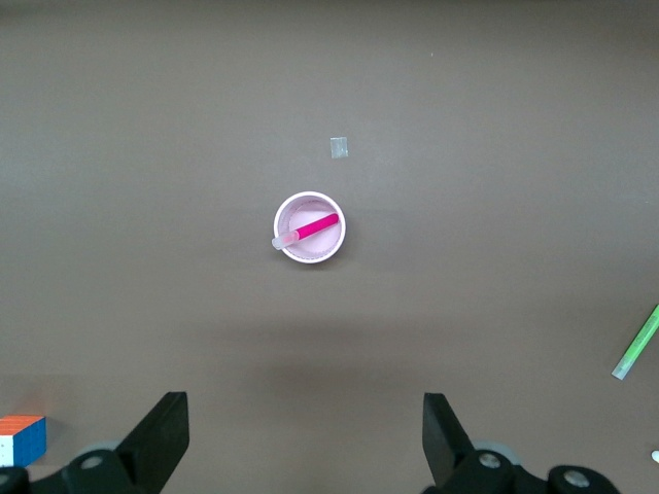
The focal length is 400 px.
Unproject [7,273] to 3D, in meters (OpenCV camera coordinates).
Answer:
(-0.502, 0.034, 0.611)

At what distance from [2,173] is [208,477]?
22.25 inches

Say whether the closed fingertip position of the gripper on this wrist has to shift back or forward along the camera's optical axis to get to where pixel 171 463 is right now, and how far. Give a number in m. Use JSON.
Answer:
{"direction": "back", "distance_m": 0.031}

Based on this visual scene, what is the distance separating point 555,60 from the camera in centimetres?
57.1

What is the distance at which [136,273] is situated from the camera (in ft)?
1.991

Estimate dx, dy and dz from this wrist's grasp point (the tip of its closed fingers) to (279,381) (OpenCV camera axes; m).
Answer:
(-0.072, 0.138, 0.450)

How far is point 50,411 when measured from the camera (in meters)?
0.626

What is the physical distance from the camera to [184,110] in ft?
1.927

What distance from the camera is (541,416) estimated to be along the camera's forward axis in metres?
0.611

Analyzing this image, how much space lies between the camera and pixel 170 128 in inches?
23.22

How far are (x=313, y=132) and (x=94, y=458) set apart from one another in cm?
53.5

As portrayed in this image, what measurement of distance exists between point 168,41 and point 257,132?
0.610 feet

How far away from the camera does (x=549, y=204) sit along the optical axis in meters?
0.587

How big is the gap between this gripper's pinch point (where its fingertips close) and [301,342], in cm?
45.3

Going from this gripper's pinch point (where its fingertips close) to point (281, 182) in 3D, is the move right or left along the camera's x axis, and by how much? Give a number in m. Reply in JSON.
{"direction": "left", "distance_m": 0.065}

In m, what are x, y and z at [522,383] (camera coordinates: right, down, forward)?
(0.291, 0.202, 0.608)

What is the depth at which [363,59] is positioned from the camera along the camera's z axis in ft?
1.892

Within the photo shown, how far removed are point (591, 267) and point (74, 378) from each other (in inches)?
31.99

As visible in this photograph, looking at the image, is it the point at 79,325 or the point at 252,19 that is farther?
the point at 79,325

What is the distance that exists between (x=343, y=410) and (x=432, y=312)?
0.205m

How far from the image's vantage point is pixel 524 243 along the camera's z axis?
1.942ft

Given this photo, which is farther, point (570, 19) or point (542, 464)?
point (542, 464)

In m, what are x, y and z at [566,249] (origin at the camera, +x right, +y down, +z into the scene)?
(0.349, -0.003, 0.591)

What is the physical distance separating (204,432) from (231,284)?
0.788 ft
